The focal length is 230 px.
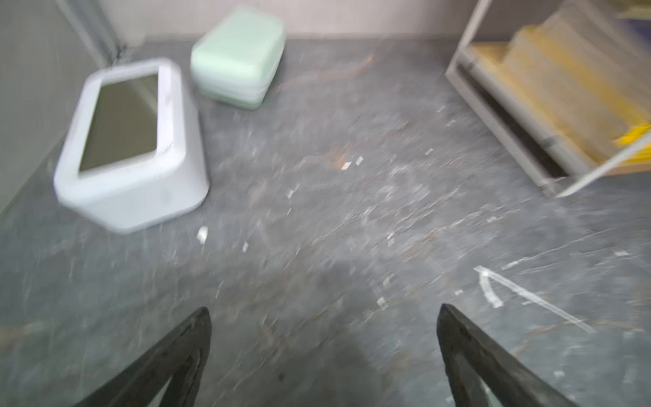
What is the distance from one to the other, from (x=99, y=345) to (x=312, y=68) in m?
0.324

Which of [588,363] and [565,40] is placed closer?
[588,363]

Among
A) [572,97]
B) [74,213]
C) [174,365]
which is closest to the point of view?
[174,365]

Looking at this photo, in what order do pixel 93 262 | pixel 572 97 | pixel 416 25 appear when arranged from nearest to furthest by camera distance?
pixel 93 262
pixel 572 97
pixel 416 25

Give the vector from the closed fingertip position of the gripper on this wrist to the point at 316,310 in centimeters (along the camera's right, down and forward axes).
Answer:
(-0.5, 1.8, 5.0)

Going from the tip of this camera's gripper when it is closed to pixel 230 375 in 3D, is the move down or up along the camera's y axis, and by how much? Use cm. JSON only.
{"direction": "down", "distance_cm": 4.2}

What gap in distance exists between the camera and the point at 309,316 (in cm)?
14.2

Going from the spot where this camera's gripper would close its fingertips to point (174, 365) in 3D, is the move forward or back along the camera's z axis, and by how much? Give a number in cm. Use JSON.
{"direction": "back", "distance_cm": 1.8}

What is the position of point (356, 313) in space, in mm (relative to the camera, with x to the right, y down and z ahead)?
(20, 71, 144)

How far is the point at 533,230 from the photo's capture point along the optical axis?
0.184m

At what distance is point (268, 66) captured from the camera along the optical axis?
0.822ft

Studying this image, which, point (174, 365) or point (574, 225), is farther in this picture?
point (574, 225)

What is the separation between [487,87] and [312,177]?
226 mm

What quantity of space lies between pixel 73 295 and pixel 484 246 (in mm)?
283

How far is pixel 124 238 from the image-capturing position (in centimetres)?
16.6

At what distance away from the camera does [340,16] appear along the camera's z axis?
37.1cm

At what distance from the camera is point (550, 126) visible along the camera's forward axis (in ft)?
0.665

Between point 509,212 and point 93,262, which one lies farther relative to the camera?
point 509,212

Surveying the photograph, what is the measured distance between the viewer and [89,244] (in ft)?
0.534

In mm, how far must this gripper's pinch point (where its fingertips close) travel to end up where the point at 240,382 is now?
69

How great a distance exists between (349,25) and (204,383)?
45.3 cm

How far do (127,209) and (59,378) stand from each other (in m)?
0.088

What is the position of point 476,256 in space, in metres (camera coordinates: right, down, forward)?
(0.112, 0.044, 0.169)

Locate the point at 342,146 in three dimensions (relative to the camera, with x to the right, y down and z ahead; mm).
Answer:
(18, -44, 230)

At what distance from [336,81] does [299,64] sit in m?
0.064

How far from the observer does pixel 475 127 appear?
0.257 meters

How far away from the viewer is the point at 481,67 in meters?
0.264
